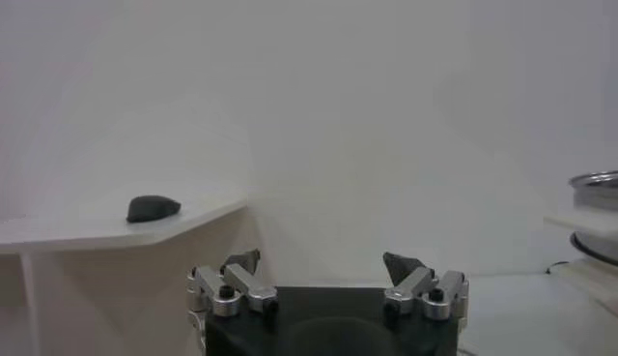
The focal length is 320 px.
[request] From the camera, how far is the mouse located at (153, 207), in centimeters? Roughly is fine.
[reply] 53
[request] which is nearer, pixel (435, 91) or pixel (36, 43)
[reply] pixel (435, 91)
[request] How far are pixel (177, 182) and the mouse located at (153, 207) from each other, in centimeters? Roughly is fine.
[reply] 23
[request] How far does pixel (417, 134) lie from the point of view of this shot, in centimeters? Roughly is fine.
[reply] 66
[request] Measure how far pixel (417, 134) and pixel (425, 258) are from each other. Measure in centimeters. Roughly is fine.
[reply] 27
[request] Quick one: depth of pixel (554, 138), in centimeters? Roughly is fine.
[reply] 62
[request] how far away is pixel (177, 182) from the camera in this shot
Measure in centimeters. Roughly is fine.
[reply] 75
